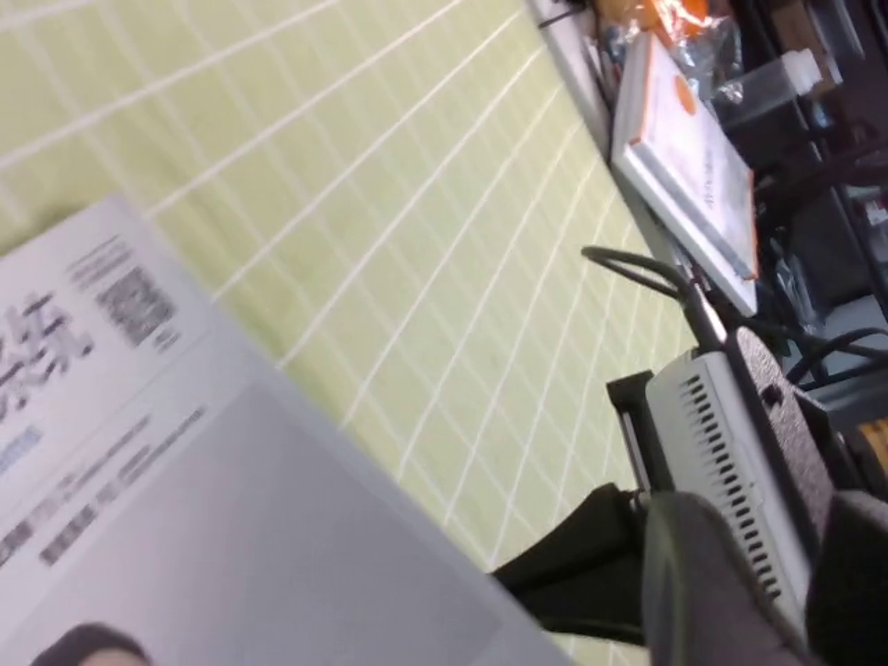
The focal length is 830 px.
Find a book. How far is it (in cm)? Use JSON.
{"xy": [673, 151], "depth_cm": 93.8}
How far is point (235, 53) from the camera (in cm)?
41.7
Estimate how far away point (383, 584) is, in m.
0.37
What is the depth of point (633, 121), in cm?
90.9
